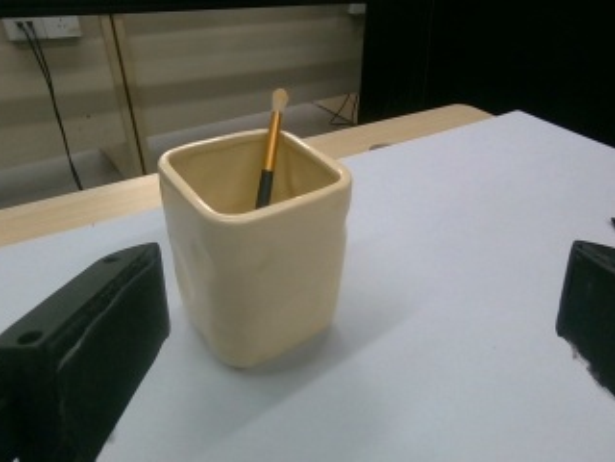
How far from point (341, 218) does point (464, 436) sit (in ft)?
0.438

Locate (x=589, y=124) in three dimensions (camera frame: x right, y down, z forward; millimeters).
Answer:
(719, -272, 1034)

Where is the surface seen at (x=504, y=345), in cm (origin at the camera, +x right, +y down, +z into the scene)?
(12.9, 7.5, 26.9)

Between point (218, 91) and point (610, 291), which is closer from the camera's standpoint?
point (610, 291)

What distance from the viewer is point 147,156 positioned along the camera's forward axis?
1.487 m

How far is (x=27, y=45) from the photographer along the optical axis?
1.123 meters

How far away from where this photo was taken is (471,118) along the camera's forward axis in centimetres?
64.8

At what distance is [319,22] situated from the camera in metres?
1.643

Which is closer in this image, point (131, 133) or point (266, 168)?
point (266, 168)

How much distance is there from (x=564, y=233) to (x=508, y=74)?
1006 millimetres

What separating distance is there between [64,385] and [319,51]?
182.4 cm

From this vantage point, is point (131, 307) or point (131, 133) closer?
point (131, 307)

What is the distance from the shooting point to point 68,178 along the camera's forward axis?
154.9 cm

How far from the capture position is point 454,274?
0.323 metres

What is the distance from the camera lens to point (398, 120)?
626 millimetres

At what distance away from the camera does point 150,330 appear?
83mm

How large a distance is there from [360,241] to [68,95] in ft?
4.042

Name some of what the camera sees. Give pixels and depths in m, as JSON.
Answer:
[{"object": "gold-handled brush", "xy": [270, 149], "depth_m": 0.247}, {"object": "cup", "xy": [256, 253], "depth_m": 0.191}]
